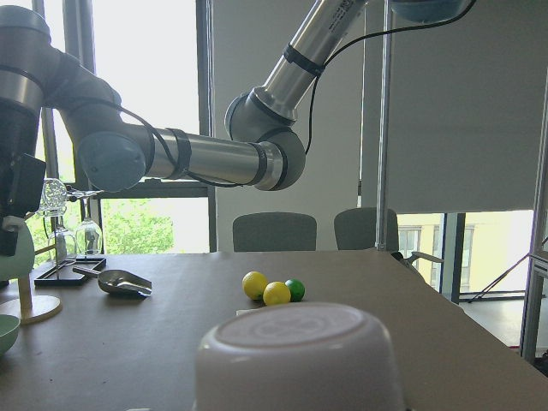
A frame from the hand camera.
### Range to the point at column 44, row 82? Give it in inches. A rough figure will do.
19 in

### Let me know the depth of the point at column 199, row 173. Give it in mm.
687 mm

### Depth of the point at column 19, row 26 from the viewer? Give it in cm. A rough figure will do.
47 cm

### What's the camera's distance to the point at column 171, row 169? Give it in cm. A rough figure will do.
63 cm

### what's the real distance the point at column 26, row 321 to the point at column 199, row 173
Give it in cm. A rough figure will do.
57 cm

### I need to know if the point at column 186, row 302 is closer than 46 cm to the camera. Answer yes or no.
No

